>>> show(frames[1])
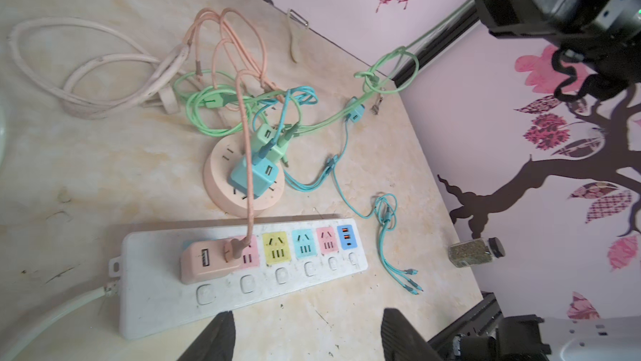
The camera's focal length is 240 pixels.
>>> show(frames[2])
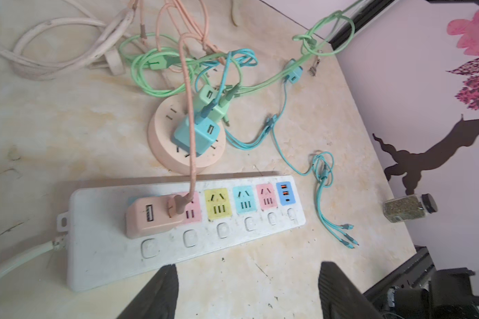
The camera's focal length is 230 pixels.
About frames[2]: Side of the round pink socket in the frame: left.
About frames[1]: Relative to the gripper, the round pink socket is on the left.
